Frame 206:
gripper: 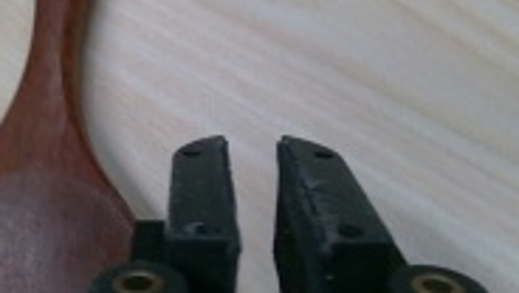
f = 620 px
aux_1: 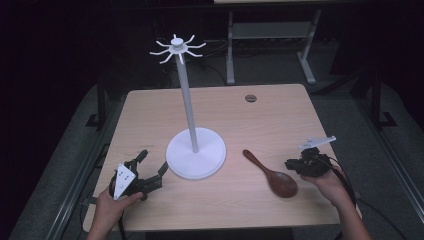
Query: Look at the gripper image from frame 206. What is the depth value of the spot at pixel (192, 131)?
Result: Roughly 15.7 cm
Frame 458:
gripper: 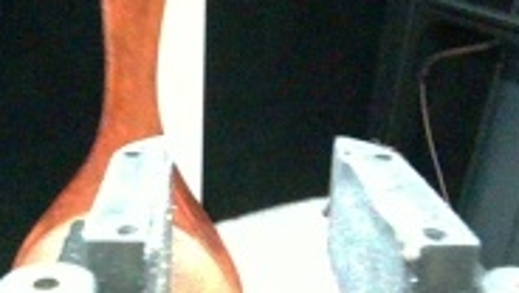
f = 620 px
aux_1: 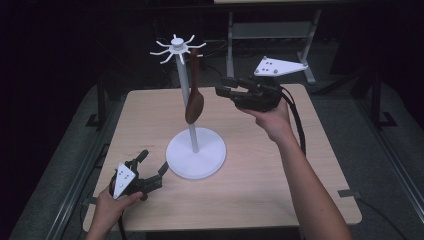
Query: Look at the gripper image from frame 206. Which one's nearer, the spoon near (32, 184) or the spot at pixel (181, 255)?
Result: The spot at pixel (181, 255)
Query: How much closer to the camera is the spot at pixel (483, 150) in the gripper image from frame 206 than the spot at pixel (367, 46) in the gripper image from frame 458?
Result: 116.2 cm
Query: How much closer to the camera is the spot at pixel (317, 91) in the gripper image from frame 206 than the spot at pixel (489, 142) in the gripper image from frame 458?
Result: 113.0 cm
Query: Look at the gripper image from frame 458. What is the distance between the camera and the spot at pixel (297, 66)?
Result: Roughly 124.4 cm
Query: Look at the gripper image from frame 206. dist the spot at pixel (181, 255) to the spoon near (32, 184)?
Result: Roughly 7.7 cm
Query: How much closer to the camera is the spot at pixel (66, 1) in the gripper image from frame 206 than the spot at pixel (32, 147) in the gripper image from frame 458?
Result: 87.6 cm
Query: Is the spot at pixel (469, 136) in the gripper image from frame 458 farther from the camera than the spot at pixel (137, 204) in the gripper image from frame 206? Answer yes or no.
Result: Yes
